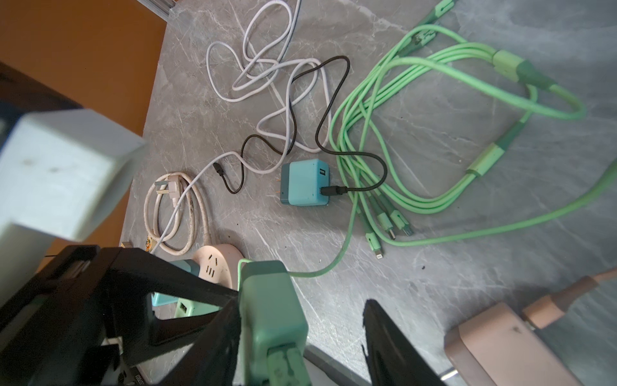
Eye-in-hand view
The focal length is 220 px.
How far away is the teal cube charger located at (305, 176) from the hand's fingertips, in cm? 12.8 centimetres
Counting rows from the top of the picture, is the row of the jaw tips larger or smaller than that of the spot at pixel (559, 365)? smaller
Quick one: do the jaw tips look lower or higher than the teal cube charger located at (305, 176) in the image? lower
